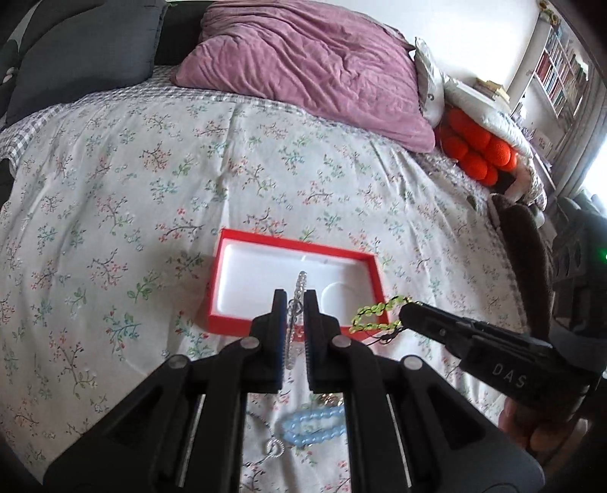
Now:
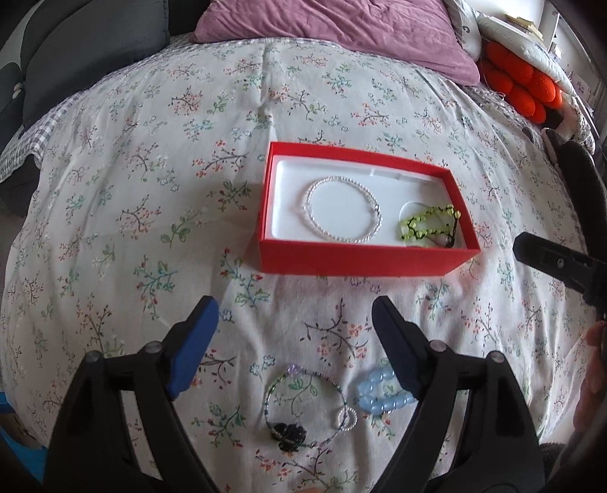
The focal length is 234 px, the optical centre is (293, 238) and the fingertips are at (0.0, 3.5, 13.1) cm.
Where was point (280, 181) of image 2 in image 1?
[227, 263]
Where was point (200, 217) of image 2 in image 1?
[160, 280]
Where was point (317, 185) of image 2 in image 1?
[257, 267]
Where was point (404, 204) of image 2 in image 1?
[328, 285]
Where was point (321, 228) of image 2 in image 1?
[256, 305]
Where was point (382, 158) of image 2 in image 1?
[313, 246]
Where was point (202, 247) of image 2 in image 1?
[161, 306]
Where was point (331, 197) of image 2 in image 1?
[267, 278]
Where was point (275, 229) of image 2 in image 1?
[221, 304]
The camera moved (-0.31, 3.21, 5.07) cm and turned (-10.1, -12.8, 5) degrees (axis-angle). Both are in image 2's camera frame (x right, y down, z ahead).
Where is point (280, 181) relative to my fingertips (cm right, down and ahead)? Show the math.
Match in image 1: (227, 263)
Lens distortion: small
Corrected for the turn = (227, 263) rotated by (10.1, 12.8, -5) degrees = (282, 225)
Shift in y = 225 - 181 = 44 px
Pixels from centre = 225 - 238 = -13 px
Depth = (focal length * move down - pixels from centre * move ahead) / shift = (234 * 3.21 - (-13) * 5.07) / 44 = (751.14 - (-65.91)) / 44 = 817.05 / 44 = 18.6 cm
Right of the camera: about -1.1 cm
Down from the camera: about -4.7 cm
From the fingertips = (right, down, depth) - fingertips = (-1.1, -4.7, 18.6) - (0.0, 3.5, 13.1) = (-1.1, -8.2, 5.5) cm
Would closing now pinch that exact spot? no
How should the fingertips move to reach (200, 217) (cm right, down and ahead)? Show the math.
Match in image 1: (160, 280)
Lens distortion: too large to triangulate
Depth by eye: about 19.7 cm
Right of the camera: about -8.4 cm
Down from the camera: about -1.9 cm
From the fingertips = (right, down, depth) - fingertips = (-8.4, -1.9, 19.7) - (0.0, 3.5, 13.1) = (-8.4, -5.4, 6.6) cm
Would closing now pinch that exact spot? no
